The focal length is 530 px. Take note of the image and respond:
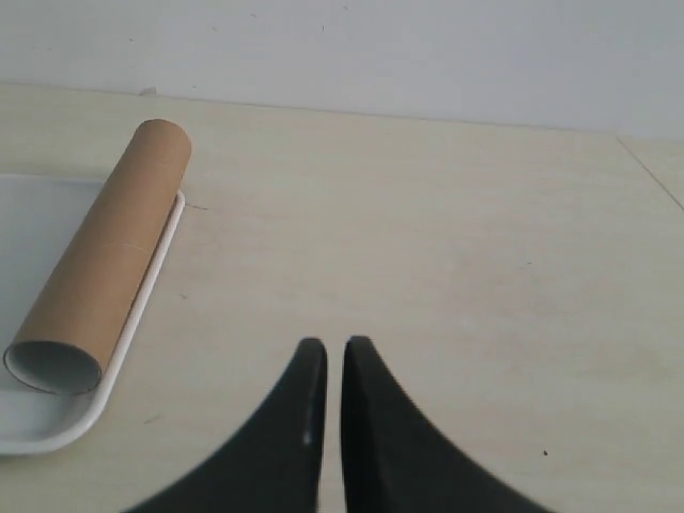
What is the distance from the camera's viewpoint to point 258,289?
1.253 ft

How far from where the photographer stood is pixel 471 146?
606mm

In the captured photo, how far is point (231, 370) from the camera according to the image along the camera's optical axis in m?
0.320

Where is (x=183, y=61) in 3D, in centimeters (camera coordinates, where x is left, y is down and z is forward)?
(18.4, -20.2, 62.2)

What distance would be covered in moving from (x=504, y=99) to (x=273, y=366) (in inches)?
18.24

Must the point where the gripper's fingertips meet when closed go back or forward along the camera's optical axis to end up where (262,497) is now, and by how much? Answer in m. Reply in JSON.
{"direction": "back", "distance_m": 0.059}

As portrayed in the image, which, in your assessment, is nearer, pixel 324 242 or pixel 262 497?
pixel 262 497

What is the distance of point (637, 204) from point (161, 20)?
0.540 m

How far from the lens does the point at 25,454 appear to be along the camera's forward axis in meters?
0.263

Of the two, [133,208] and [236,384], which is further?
[133,208]

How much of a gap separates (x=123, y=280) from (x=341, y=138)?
329 millimetres

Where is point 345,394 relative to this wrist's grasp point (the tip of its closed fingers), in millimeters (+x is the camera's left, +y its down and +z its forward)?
(-2, -1, -18)

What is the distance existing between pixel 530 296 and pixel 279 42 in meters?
0.398

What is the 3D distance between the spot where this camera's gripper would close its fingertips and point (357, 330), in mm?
237

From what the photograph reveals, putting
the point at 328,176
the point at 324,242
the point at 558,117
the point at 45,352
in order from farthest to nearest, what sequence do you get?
1. the point at 558,117
2. the point at 328,176
3. the point at 324,242
4. the point at 45,352

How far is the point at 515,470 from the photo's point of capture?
28.3 centimetres

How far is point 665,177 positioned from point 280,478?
0.632 metres

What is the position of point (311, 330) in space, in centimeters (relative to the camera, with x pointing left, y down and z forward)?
(1.9, 6.5, 35.1)

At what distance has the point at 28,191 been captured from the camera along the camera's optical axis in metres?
0.456

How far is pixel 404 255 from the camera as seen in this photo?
0.427 m

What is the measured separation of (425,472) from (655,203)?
55.5 cm

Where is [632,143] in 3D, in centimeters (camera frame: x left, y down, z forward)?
(-35.5, -11.0, 64.8)

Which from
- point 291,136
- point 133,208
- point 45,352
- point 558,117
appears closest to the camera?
point 45,352

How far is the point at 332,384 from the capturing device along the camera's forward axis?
32.0cm

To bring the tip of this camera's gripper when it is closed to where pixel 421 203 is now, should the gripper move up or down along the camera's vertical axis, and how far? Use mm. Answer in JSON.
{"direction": "up", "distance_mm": 60}

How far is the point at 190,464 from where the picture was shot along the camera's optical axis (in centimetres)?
26.9
